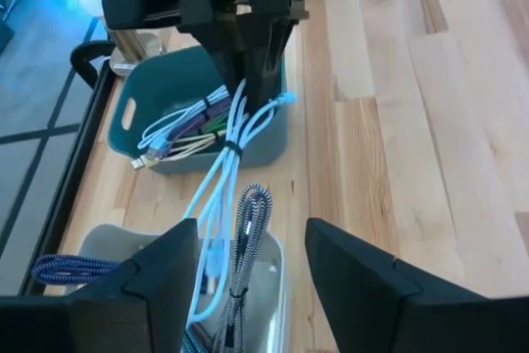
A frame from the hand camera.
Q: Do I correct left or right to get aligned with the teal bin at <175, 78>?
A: Left.
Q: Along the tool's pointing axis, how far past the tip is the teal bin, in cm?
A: 35.3 cm.
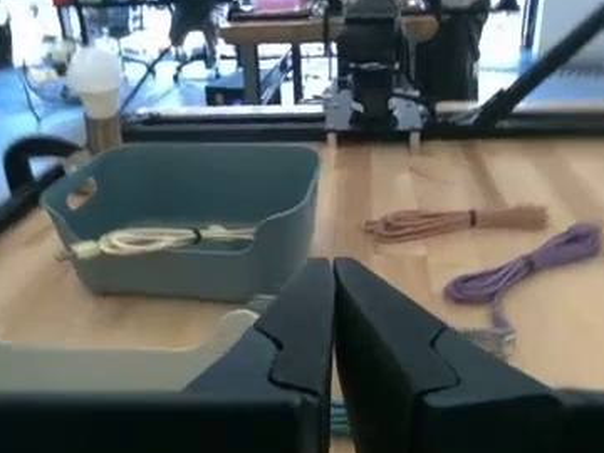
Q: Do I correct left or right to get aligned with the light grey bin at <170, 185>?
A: Left.
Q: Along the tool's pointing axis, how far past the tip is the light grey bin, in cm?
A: 39.2 cm.
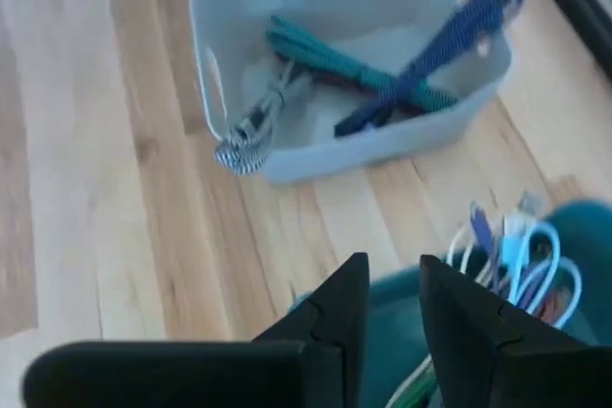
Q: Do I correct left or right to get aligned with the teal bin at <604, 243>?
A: Right.
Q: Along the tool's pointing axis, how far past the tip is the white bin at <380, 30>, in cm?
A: 26.0 cm.
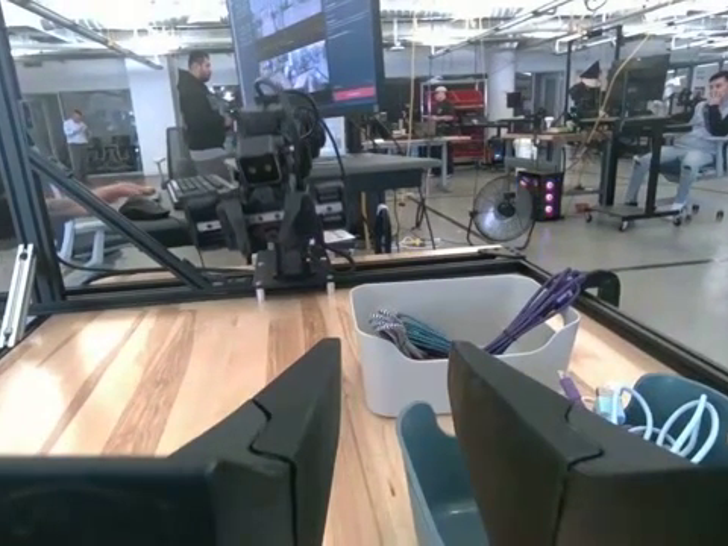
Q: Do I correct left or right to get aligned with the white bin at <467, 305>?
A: Right.
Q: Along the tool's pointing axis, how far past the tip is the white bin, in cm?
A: 39.2 cm.
